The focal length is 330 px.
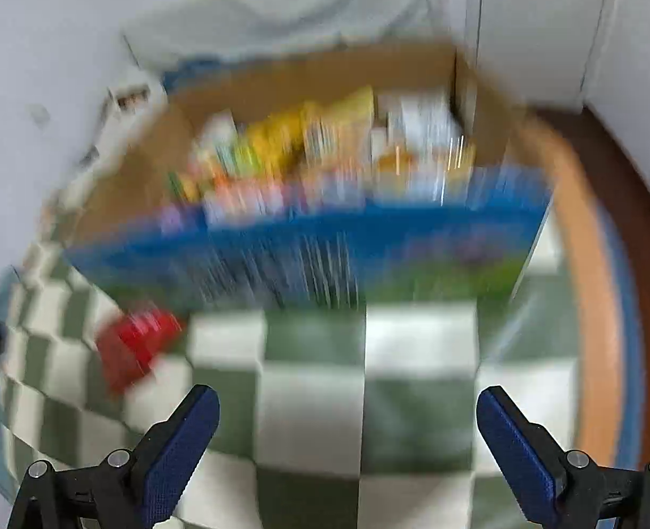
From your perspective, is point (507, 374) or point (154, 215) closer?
point (507, 374)

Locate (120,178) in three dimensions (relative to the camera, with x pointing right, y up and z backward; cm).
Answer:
(-20.3, 9.0, -27.4)

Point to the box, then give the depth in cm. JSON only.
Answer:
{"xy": [307, 259], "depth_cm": 19.5}

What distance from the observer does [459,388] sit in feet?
0.67

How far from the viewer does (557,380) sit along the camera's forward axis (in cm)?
18.4

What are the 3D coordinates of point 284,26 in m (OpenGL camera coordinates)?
(-0.207, 1.122, -1.245)

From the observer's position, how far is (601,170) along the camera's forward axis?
4.212 ft

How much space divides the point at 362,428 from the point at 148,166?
328 mm

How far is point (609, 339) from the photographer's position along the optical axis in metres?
0.18

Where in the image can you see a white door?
(536,13)

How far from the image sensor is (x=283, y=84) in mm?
332

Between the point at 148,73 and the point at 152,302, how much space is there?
4.926ft

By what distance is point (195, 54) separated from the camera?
1.32 meters

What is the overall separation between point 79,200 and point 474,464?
2.107 ft

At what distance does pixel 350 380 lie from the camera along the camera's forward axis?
0.734 feet

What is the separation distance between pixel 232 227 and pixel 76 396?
0.31m

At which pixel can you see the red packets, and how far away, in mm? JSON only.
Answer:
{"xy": [136, 344], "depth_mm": 281}

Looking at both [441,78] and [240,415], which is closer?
[240,415]

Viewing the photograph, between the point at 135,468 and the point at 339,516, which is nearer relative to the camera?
the point at 135,468

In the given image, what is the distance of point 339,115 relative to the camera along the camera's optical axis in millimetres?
328
